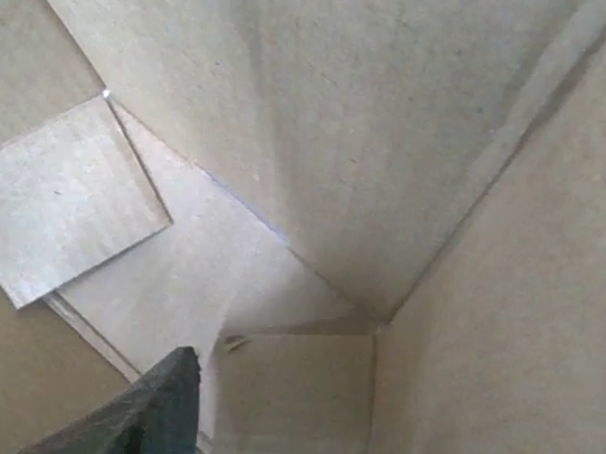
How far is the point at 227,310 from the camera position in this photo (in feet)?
0.545

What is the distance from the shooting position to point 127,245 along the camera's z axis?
0.565 feet

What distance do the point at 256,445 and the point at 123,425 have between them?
0.057 m

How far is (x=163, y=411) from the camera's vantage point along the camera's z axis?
12.2cm

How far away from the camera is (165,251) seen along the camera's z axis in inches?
6.72

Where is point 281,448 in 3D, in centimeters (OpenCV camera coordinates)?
(-0.5, 5.0, 14.8)

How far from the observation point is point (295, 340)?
0.157 meters

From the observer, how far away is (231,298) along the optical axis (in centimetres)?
16.6

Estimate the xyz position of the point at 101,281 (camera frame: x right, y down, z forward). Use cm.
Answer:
(-5.2, 1.4, 17.3)

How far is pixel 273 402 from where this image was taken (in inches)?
6.00

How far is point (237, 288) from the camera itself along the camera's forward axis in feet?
0.546

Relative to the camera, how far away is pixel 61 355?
0.544 feet

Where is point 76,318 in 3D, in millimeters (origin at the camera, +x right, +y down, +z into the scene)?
(-59, 24, 174)
